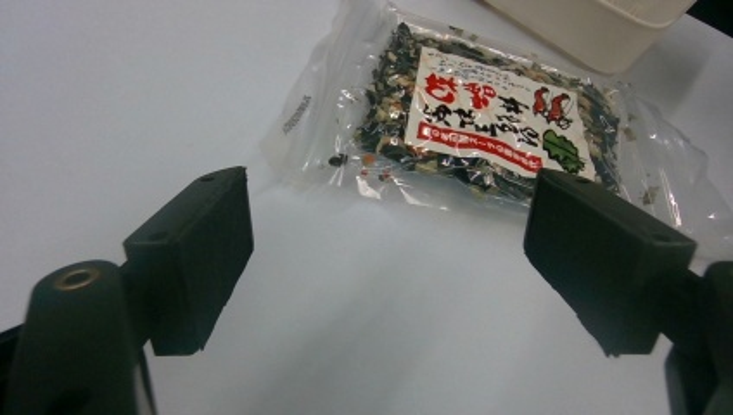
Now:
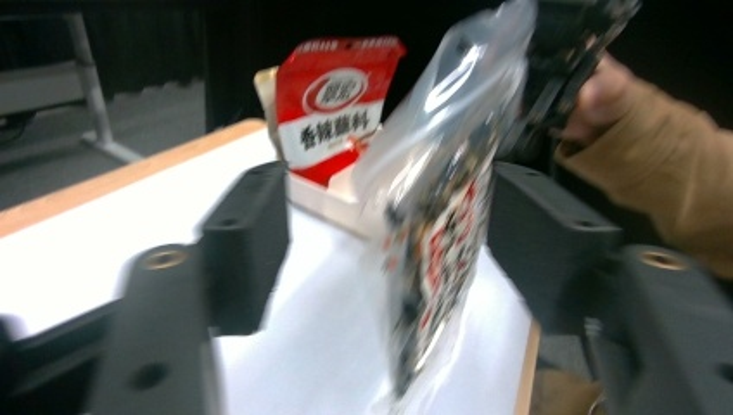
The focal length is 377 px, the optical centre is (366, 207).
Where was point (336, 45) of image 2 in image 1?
out of view
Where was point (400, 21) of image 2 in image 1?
out of view
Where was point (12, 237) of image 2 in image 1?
out of view
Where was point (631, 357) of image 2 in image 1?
on the gripper
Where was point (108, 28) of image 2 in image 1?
out of view
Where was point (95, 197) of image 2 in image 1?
out of view
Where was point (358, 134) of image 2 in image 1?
out of view
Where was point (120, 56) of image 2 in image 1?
out of view
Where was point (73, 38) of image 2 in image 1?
out of view
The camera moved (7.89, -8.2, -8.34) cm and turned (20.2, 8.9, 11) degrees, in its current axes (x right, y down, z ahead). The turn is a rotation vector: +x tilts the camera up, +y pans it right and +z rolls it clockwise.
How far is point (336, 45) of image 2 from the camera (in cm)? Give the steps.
Same point in image 1: out of view, so can't triangulate
Depth by eye ≈ 39.6 cm
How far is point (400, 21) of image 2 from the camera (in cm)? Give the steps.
Same point in image 1: out of view, so can't triangulate
Depth by eye ≈ 104.4 cm
